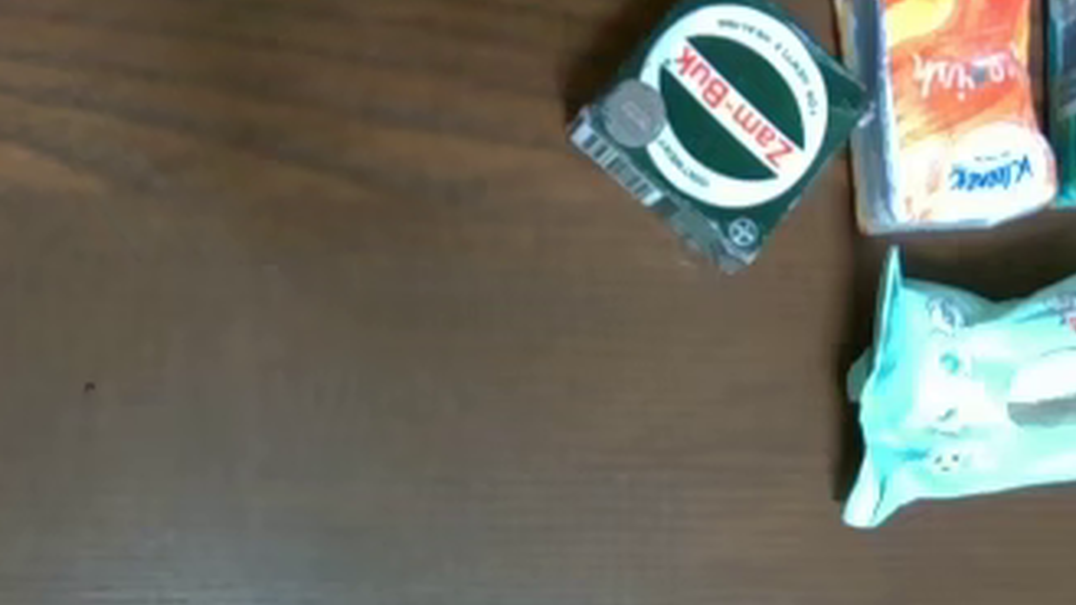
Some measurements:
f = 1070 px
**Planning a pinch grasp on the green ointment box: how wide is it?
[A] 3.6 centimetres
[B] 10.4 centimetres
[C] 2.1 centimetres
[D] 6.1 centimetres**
D

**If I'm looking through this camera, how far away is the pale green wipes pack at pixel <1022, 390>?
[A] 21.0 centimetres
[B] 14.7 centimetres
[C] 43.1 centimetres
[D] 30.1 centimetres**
D

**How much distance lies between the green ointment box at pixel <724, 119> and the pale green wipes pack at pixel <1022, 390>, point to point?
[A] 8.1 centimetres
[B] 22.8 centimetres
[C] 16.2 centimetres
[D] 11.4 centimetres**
D

